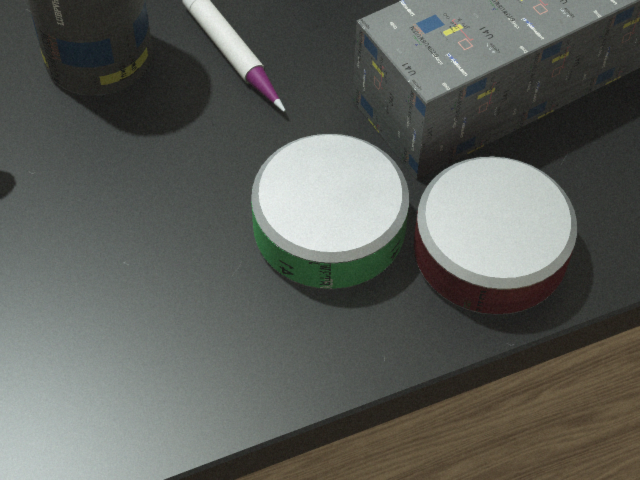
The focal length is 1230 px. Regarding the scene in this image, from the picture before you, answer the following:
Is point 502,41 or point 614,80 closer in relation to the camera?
point 502,41

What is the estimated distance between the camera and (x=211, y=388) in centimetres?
63.3

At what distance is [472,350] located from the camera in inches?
25.45

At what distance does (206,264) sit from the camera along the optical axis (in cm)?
67.4

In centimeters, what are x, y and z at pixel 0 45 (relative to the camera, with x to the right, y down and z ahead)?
(-19.8, -12.0, 76.0)

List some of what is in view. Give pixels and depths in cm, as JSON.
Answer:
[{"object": "can", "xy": [494, 235], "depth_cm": 64.4}]

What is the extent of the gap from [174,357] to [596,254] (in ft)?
0.782

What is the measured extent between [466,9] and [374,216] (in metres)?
0.132

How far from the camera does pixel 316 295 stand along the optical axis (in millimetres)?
664

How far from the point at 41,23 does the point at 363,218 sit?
0.710ft

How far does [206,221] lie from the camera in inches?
27.15

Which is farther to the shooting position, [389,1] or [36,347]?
[389,1]

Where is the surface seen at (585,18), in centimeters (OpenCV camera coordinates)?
(14.7, -12.3, 68.2)

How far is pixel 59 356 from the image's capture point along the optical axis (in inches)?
25.27

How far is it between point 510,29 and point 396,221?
127 millimetres

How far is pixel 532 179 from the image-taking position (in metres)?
0.665

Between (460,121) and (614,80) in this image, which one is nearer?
(460,121)

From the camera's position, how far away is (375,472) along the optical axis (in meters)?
1.490
